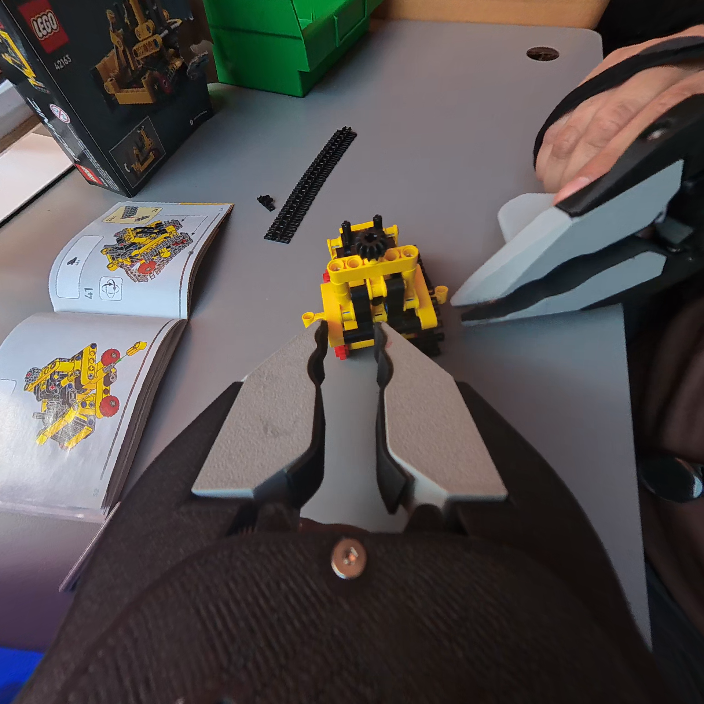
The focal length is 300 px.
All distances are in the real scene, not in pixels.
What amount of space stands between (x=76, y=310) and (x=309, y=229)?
0.580 ft

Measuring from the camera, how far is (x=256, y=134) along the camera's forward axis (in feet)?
0.99

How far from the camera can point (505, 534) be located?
0.187 feet

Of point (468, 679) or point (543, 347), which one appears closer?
point (468, 679)

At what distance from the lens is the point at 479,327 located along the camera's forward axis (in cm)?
19.0

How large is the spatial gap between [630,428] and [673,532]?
13.7cm

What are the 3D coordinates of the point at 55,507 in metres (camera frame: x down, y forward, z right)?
(0.079, 0.150, -0.151)

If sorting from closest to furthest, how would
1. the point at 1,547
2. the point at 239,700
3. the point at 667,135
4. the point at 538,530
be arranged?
the point at 239,700
the point at 538,530
the point at 667,135
the point at 1,547

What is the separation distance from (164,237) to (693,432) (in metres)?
0.41

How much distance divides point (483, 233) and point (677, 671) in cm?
36.0

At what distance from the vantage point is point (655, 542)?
0.23 m

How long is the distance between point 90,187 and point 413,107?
0.33 metres

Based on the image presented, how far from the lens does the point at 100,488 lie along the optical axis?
0.492 feet

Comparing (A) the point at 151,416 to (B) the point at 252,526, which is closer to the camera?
(B) the point at 252,526

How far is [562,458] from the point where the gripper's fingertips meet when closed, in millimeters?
130

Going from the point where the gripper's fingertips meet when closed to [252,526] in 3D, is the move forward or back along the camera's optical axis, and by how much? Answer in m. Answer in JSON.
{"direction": "back", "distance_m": 0.088}

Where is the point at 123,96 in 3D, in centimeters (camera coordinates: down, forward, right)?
(-20.0, 23.1, -17.9)

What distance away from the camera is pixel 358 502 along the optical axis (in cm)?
14.9

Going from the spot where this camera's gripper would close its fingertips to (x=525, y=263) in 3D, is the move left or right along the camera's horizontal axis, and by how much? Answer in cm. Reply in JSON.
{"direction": "right", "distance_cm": 8.6}

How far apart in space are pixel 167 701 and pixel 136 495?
37 mm

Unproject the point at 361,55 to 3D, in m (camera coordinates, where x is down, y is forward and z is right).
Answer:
(-0.367, 0.365, 0.012)

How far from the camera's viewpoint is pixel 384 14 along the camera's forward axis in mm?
407

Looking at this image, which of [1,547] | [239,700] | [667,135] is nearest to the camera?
[239,700]

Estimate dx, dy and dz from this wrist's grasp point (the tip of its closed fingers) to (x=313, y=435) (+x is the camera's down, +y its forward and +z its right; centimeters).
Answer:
(3.6, -7.6, -1.0)

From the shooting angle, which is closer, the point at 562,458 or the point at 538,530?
the point at 538,530

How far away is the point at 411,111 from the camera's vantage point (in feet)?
1.00

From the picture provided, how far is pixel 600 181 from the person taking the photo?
0.13 meters
